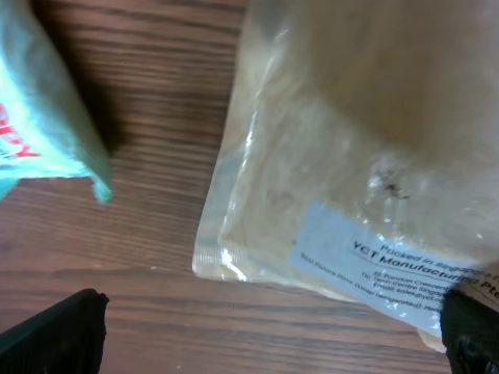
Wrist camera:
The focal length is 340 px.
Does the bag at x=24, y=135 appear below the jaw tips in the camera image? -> No
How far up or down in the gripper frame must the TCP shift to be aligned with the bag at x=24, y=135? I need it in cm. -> Up by 4 cm
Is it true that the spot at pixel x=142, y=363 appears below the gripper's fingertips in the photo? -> Yes
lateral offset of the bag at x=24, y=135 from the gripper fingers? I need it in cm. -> Left by 7 cm
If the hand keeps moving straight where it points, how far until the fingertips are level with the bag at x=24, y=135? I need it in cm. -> 2 cm
